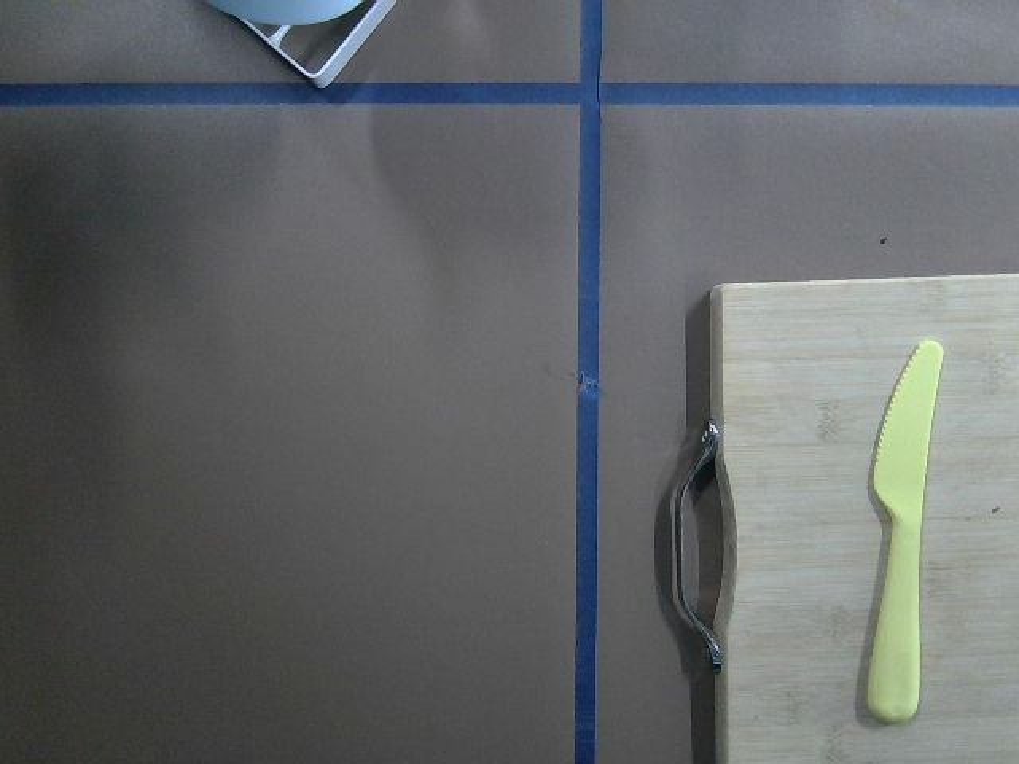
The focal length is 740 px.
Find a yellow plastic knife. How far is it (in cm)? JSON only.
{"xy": [900, 541], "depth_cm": 33.8}
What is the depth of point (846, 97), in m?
0.34
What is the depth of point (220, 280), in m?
0.34
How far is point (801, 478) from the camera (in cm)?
33.8
